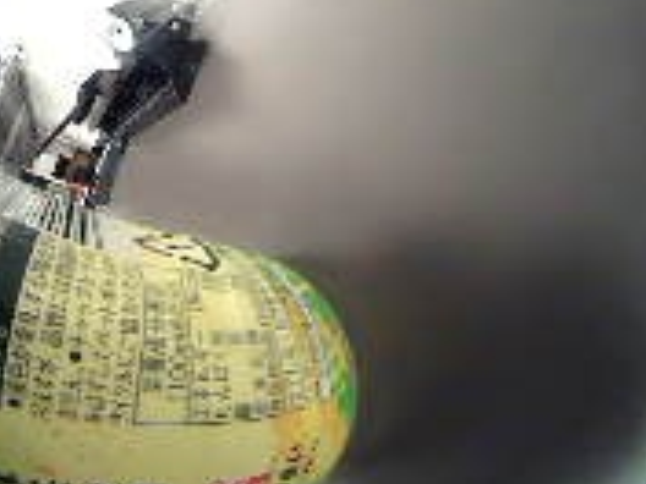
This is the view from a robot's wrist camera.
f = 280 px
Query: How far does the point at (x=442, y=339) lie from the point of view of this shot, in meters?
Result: 0.062 meters.
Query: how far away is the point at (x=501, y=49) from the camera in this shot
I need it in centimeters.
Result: Depth: 4.9 centimeters.
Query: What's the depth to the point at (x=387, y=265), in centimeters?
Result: About 7.2 centimeters.
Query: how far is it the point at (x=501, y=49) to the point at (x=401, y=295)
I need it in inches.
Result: About 2.5 inches apart.
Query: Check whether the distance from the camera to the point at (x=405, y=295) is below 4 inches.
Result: yep
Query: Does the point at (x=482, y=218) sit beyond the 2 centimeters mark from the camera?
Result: yep
